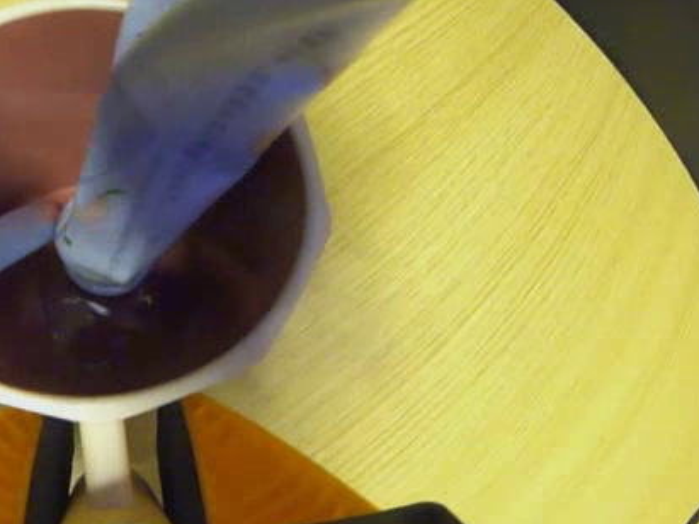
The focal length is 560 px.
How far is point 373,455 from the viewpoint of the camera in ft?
0.645

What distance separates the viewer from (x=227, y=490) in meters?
0.095

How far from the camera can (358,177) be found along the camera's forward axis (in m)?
0.217

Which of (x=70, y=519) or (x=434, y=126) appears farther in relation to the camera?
(x=434, y=126)

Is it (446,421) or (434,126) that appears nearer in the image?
(446,421)

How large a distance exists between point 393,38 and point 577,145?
5.07 inches

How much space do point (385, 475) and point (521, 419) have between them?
7.2cm

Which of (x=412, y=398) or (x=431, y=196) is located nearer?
(x=412, y=398)

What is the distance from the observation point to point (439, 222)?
231 mm

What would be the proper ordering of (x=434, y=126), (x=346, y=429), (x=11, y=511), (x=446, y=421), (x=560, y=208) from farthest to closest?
(x=560, y=208) → (x=434, y=126) → (x=446, y=421) → (x=346, y=429) → (x=11, y=511)

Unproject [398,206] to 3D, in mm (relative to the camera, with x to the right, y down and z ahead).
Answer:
(20, -24, 223)

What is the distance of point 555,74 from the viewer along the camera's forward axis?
0.302 metres

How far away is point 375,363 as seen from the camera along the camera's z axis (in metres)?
0.203

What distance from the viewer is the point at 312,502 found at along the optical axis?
93mm

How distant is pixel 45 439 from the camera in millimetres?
103

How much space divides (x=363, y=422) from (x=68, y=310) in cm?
11.4

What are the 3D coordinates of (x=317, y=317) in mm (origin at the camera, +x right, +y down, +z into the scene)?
(-11, 22, 196)

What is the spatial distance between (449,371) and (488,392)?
0.085 feet

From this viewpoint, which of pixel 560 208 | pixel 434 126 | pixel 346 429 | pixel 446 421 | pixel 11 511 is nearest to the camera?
pixel 11 511

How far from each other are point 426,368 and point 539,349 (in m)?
0.068

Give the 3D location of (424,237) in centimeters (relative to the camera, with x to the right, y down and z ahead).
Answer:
(3.1, -1.0, 22.5)

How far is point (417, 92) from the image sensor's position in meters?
0.245

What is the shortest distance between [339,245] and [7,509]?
153 mm
